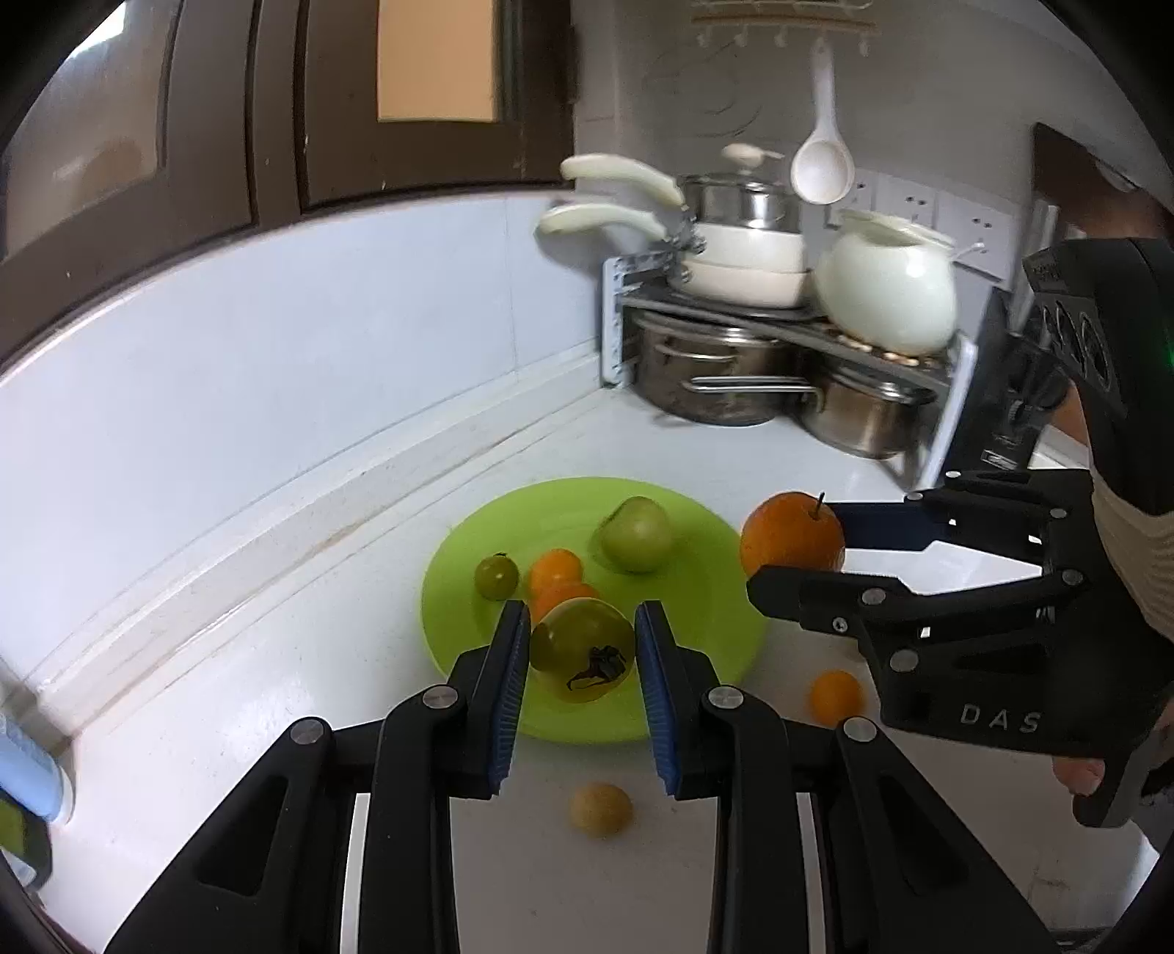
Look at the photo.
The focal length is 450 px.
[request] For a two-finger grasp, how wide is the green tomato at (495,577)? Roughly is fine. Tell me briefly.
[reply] Around 1 inch, I'd say.
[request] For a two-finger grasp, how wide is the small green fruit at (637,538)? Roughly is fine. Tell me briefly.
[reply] Around 2 inches, I'd say.
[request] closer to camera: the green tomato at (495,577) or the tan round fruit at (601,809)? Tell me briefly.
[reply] The tan round fruit.
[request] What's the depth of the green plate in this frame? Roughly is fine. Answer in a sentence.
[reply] The camera is 11 inches from the green plate.
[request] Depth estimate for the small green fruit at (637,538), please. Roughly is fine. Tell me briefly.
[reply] 11 inches.
